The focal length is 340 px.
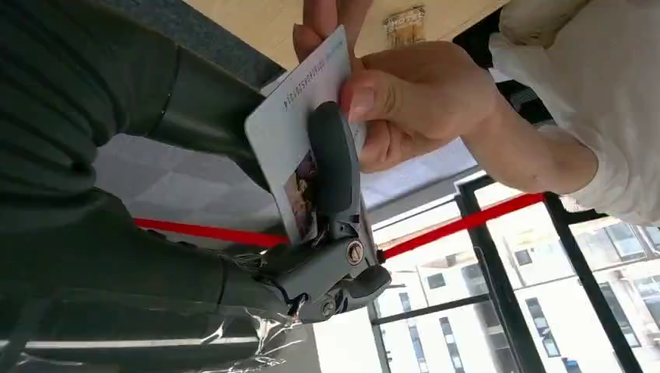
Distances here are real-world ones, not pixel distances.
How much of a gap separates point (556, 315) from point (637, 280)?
0.642 m

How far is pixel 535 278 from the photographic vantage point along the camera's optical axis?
2.944 m

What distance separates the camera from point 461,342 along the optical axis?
325.3 centimetres

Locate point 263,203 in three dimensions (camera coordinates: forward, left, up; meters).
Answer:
(2.985, 0.592, -0.134)

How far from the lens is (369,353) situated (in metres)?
3.464

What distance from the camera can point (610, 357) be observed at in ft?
8.398

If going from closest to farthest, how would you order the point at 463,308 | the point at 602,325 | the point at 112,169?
the point at 112,169, the point at 602,325, the point at 463,308

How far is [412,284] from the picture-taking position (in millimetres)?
3657

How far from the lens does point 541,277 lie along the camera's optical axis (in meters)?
2.929

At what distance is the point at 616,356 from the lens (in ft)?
8.194

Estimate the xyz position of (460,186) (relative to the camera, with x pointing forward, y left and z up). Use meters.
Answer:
(3.427, -1.324, 0.020)

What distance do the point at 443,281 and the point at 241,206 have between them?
2.170 m

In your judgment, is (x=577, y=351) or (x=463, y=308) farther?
(x=463, y=308)

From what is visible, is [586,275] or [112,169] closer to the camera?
[112,169]

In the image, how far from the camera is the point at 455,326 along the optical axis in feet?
10.874

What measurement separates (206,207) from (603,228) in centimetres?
329.5

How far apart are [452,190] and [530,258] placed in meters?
0.906
